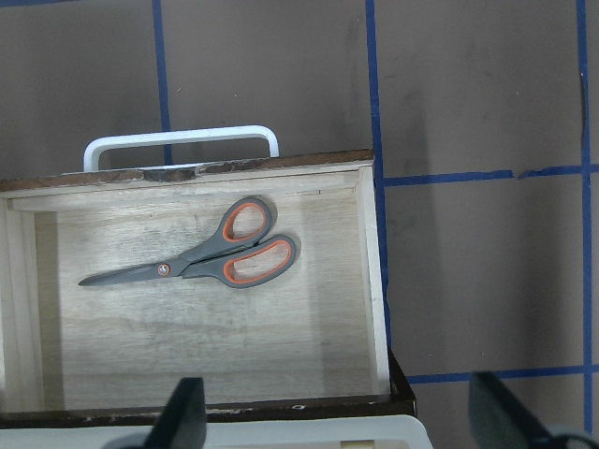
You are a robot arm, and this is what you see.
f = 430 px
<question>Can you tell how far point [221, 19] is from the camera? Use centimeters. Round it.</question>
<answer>About 49 centimeters.</answer>
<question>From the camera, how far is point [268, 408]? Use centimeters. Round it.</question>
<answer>About 31 centimeters.</answer>
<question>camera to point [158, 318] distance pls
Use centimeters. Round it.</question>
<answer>About 39 centimeters.</answer>
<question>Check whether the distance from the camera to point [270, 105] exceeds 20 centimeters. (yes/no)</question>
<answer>Yes.</answer>
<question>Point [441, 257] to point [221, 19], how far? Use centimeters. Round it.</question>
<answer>About 37 centimeters.</answer>
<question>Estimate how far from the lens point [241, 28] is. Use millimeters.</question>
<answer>About 487 millimeters.</answer>
